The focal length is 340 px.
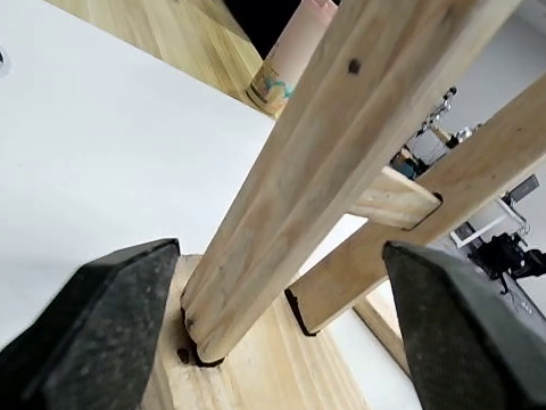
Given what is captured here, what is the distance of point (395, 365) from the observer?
1.137ft

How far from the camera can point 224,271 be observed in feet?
0.481

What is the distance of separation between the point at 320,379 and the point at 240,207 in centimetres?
14.1

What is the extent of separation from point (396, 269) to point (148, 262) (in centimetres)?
6.3

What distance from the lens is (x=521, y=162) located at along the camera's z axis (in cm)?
18.4

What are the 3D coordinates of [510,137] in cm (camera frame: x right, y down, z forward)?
(13.0, -3.7, 19.1)

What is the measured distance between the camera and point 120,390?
0.066 metres

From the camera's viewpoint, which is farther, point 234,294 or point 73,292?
point 234,294

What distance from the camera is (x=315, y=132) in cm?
11.4

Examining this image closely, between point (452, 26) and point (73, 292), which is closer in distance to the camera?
point (73, 292)

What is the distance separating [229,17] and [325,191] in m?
0.867

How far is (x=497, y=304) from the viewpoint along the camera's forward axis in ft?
0.205

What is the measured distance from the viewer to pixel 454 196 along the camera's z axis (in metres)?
0.199

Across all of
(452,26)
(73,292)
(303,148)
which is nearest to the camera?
(73,292)

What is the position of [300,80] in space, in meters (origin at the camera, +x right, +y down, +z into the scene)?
(0.010, -0.043, 0.119)

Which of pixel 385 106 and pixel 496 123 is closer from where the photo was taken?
pixel 385 106

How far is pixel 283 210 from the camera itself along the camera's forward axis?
123 mm

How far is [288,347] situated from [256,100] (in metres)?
0.453

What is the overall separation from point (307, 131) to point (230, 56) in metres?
0.601

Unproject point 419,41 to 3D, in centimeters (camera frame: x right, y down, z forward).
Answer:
(3.8, -4.2, 9.1)

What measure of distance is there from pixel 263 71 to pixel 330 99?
0.493m

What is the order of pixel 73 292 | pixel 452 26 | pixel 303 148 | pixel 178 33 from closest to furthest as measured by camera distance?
pixel 73 292, pixel 452 26, pixel 303 148, pixel 178 33

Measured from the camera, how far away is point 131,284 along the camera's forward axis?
0.237 ft
